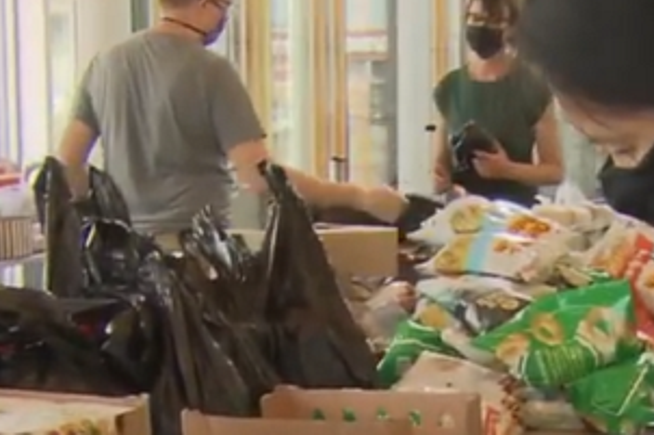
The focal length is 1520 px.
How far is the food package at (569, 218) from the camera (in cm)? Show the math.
Endpoints: (538, 204), (601, 235)
Real size ≈ 11.8 cm
Size in the image = √((601 − 538)² + (235 − 204)²) = 70 px
Depth = focal length × real size ÷ size in the image = 1520 × 11.8 ÷ 70 = 256.2 cm
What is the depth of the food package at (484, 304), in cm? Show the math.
Endpoints: (420, 280), (551, 292)
Real size ≈ 18.7 cm
Size in the image = √((551 − 420)² + (292 − 280)²) = 132 px
Depth = focal length × real size ÷ size in the image = 1520 × 18.7 ÷ 132 = 215.3 cm
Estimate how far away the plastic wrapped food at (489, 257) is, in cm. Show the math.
Endpoints: (437, 251), (558, 261)
Real size ≈ 18.7 cm
Size in the image = √((558 − 437)² + (261 − 251)²) = 121 px
Depth = focal length × real size ÷ size in the image = 1520 × 18.7 ÷ 121 = 234.9 cm
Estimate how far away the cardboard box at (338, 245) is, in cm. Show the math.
Endpoints: (229, 230), (398, 231)
Real size ≈ 29.7 cm
Size in the image = √((398 − 229)² + (231 − 230)²) = 169 px
Depth = focal length × real size ÷ size in the image = 1520 × 29.7 ÷ 169 = 267.1 cm
